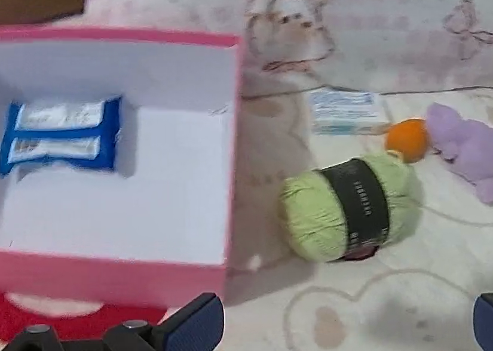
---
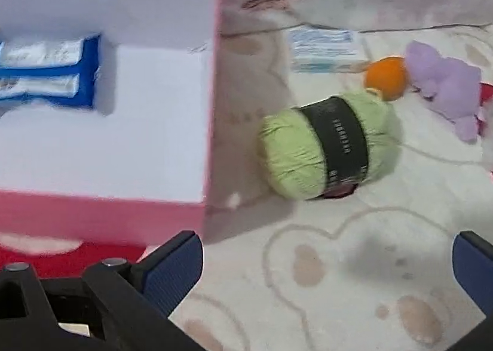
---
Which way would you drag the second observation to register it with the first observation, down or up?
Down.

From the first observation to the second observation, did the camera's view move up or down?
Down.

